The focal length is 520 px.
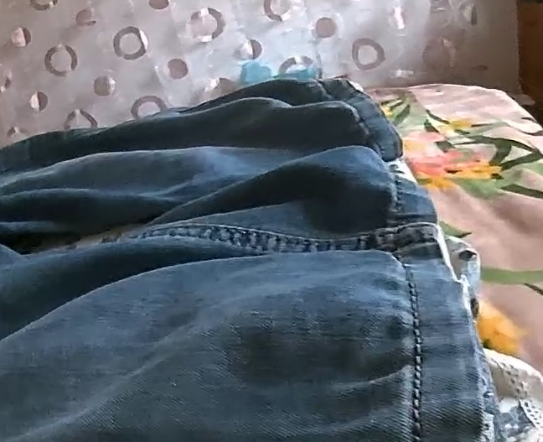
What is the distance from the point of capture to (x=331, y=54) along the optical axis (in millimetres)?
2040

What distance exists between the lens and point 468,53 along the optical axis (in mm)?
1977

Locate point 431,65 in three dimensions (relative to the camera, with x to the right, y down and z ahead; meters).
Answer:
(0.609, -0.655, 2.009)

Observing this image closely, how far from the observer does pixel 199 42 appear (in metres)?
2.029

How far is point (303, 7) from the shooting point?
197.0 centimetres

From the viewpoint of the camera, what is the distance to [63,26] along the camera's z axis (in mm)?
1965

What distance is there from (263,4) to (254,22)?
0.080 m

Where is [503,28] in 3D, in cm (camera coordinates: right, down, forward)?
(88.8, -83.7, 192.3)

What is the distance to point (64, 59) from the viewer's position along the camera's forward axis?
2.031 metres

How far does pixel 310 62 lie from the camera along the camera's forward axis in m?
2.063

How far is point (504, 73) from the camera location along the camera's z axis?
1.999 meters

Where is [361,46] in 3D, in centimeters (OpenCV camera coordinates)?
(32.8, -70.7, 200.9)

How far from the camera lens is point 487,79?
2011 mm
